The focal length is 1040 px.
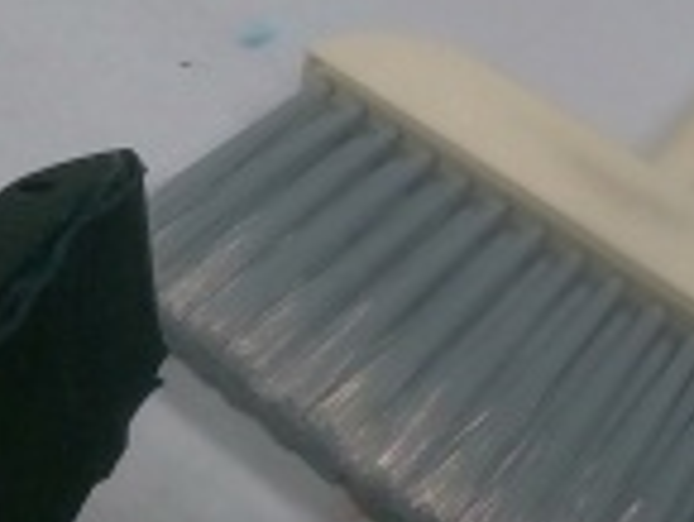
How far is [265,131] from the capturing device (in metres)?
0.218

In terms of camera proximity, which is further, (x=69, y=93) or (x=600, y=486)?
(x=69, y=93)

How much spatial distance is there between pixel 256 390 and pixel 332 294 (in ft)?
0.077

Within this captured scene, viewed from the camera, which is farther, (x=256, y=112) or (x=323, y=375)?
(x=256, y=112)

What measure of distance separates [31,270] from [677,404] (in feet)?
0.465

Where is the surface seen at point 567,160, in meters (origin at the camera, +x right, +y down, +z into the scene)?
(0.048, -0.022, 0.219)

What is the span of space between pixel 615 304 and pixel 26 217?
5.58 inches

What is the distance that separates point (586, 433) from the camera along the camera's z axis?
18.4 centimetres

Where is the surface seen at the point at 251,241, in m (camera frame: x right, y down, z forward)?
(-0.017, -0.004, 0.200)

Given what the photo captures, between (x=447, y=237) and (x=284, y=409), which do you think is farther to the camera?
(x=447, y=237)

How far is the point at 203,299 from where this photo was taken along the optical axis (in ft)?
0.627

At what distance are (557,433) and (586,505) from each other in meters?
0.014

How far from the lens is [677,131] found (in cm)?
25.3

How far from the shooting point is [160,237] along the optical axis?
7.82 inches

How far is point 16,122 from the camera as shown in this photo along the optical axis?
22.8 centimetres

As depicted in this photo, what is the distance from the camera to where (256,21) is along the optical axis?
0.271 metres

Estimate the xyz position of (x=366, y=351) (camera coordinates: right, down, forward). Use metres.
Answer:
(0.004, 0.016, 0.188)

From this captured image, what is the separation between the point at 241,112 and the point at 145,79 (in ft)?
0.077

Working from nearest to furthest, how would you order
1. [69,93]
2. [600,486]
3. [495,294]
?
[600,486], [495,294], [69,93]

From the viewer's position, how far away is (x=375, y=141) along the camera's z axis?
220mm

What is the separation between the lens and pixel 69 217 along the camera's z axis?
85 millimetres

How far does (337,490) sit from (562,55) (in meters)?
0.158

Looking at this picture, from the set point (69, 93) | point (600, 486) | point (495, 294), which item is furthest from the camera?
point (69, 93)
